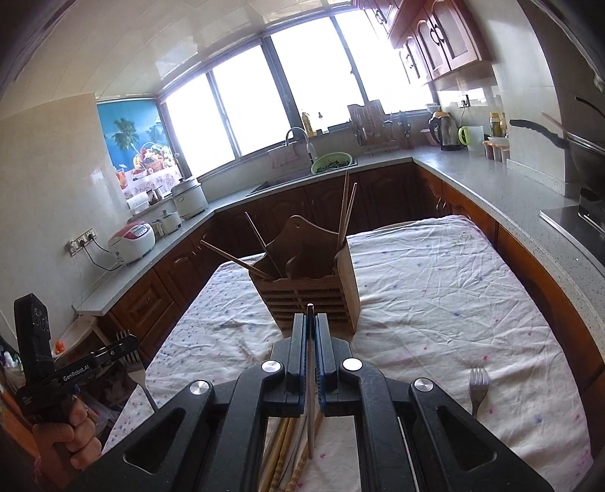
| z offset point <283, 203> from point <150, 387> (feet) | 3.8 |
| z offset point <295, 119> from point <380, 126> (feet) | 1.3 |
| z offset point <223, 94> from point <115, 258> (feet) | 1.9 |
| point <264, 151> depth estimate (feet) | 6.7 |
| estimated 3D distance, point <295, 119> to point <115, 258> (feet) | 6.2 |
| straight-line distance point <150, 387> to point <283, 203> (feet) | 4.4 |
